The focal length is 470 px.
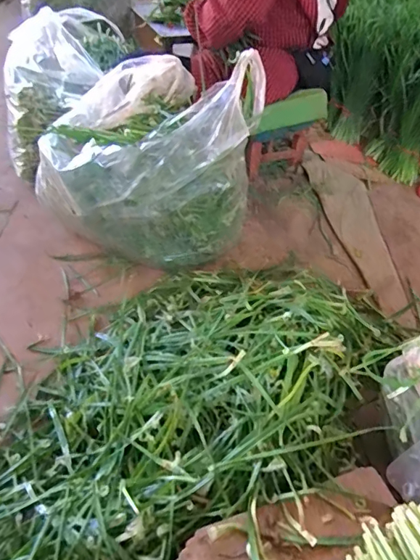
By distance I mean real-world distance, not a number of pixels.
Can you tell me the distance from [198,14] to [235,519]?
109.0cm

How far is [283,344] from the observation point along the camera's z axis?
83.0cm

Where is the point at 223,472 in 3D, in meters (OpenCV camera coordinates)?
(0.020, 0.284, 0.711)

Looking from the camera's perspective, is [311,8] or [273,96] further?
[273,96]

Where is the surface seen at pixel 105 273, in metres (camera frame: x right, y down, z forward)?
(-0.267, -0.019, 1.188)

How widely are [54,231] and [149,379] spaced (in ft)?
2.13

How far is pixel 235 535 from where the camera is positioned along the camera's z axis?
65.1cm

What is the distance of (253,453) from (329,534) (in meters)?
0.14

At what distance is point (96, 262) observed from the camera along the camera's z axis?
122.0cm

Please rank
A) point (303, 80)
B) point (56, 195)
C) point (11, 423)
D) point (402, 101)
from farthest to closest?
point (402, 101) > point (303, 80) > point (56, 195) > point (11, 423)

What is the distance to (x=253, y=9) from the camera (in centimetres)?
108.3

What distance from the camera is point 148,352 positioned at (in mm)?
898

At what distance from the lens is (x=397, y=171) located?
1552 millimetres

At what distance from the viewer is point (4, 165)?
1.57m

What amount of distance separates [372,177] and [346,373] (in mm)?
936

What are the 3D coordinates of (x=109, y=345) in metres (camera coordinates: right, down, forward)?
(-0.207, 0.134, 0.966)

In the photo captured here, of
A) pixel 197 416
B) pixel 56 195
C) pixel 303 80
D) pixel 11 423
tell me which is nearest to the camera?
pixel 197 416

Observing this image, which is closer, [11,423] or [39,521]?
[39,521]

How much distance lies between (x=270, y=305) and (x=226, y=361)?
163 mm

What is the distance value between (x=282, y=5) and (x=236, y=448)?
101.2 centimetres

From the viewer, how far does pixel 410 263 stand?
1.19 meters

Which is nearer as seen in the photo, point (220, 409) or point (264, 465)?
point (264, 465)

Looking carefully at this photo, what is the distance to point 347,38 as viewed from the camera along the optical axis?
151.1 centimetres
